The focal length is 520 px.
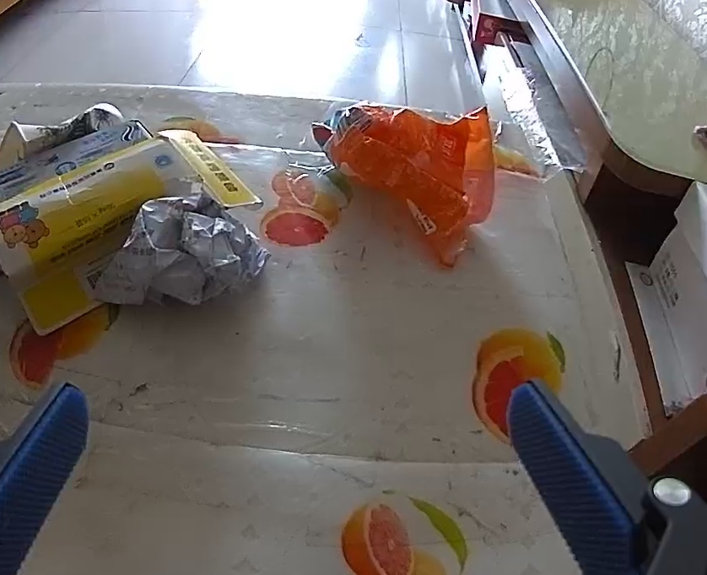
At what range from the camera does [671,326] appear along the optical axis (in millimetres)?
518

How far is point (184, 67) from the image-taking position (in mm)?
1255

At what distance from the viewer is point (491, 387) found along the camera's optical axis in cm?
25.5

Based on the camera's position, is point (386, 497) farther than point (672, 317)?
No

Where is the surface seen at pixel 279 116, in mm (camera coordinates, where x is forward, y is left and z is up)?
(386, 56, 133)

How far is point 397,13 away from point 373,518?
1.809 metres

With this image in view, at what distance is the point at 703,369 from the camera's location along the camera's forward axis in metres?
0.447

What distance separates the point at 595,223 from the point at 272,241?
1.625 feet

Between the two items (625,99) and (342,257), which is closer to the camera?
(342,257)

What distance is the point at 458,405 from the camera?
24.7cm

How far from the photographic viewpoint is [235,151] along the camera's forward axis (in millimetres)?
352

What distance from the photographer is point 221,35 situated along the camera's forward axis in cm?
141.1

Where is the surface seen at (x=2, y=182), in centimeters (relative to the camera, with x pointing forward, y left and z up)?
(23.8, 19.6, 5.5)

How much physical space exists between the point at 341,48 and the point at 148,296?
1370mm

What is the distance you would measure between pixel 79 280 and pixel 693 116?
2.504ft

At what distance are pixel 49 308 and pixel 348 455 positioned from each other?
17.0 centimetres

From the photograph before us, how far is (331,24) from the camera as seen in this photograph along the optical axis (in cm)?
152.4

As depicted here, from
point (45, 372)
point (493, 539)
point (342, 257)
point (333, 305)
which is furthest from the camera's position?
point (342, 257)

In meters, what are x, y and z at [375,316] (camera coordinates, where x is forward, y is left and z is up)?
(0.275, -0.012, -0.015)

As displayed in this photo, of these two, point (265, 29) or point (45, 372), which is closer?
point (45, 372)

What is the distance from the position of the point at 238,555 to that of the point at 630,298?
53.1cm

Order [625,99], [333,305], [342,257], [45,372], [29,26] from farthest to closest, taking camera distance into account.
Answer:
[29,26] → [625,99] → [342,257] → [333,305] → [45,372]

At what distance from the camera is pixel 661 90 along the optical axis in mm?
637
